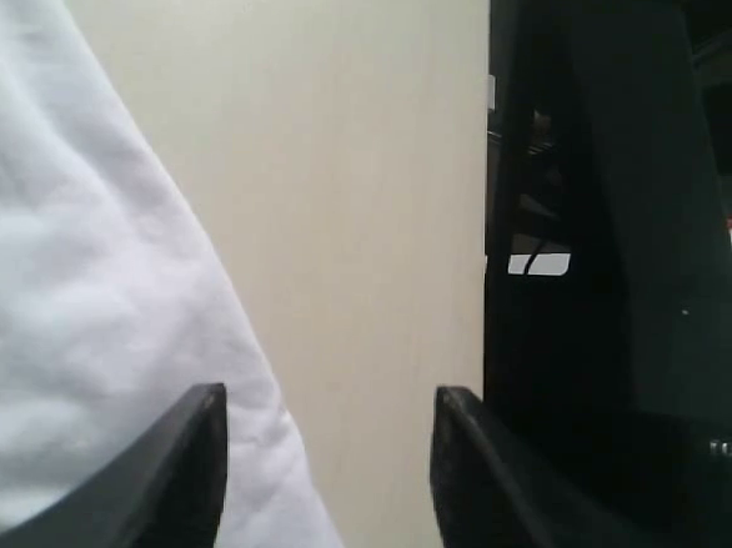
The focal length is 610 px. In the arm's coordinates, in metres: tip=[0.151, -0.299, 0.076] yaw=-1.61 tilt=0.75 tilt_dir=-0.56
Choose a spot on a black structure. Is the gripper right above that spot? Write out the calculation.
Black structure: pixel (608, 306)
Spot straight below the gripper: (218, 432)
Error right in the picture ≈ 0.274 m
Error up in the picture ≈ 0.081 m
Picture right, in the arm's axes = (cos(yaw), sin(yaw)) = (cos(-1.61), sin(-1.61)) = (-0.039, -0.999)
Picture up, in the arm's axes = (-sin(yaw), cos(yaw)) = (0.999, -0.039)
Move = error right * picture right + error up * picture up = 0.274 * (-0.039, -0.999) + 0.081 * (0.999, -0.039) = (0.070, -0.277) m
Target = tip + move = (0.151, -0.299) + (0.070, -0.277) = (0.221, -0.576) m
Distance to move = sqrt(0.070^2 + (-0.277)^2) = 0.286 m
Lined up (within 0.02 m)? 0.286 >= 0.02, so no
